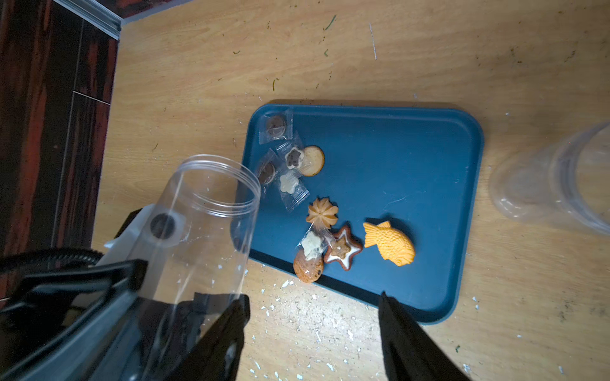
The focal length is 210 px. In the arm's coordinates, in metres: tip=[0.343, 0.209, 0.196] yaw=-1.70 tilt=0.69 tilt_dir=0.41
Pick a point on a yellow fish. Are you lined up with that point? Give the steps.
Yellow fish: at (395, 245)
Where the gripper would land if lowered vertically: (368, 250)
Error right in the picture ≈ 0.031 m
Error up in the picture ≈ 0.010 m
Picture right, in the arm's axes = (cos(yaw), sin(yaw)) = (cos(-1.70), sin(-1.70)) = (-0.129, -0.992)
Picture up, in the arm's axes = (-sin(yaw), cos(yaw)) = (0.992, -0.129)
Move = error right × picture right + error up × picture up = 0.031 × (-0.129, -0.992) + 0.010 × (0.992, -0.129) = (0.006, -0.032) m
Goal = tip + move = (0.343, 0.209) + (0.006, -0.032) = (0.349, 0.177) m
Length of the move = √(0.006² + (-0.032)²) = 0.033 m
Lined up (within 0.02 m)? 0.033 ≥ 0.02, so no
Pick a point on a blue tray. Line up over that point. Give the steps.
Blue tray: at (399, 172)
Where the gripper would land if lowered vertically: (368, 250)
Error right in the picture ≈ 0.038 m
Error up in the picture ≈ 0.089 m
Picture right, in the arm's axes = (cos(yaw), sin(yaw)) = (cos(-1.70), sin(-1.70)) = (-0.129, -0.992)
Picture up, in the arm's axes = (-sin(yaw), cos(yaw)) = (0.992, -0.129)
Move = error right × picture right + error up × picture up = 0.038 × (-0.129, -0.992) + 0.089 × (0.992, -0.129) = (0.083, -0.049) m
Goal = tip + move = (0.343, 0.209) + (0.083, -0.049) = (0.426, 0.160) m
Length of the move = √(0.083² + (-0.049)²) = 0.096 m
Lined up before moving (within 0.02 m)? 0.096 ≥ 0.02, so no
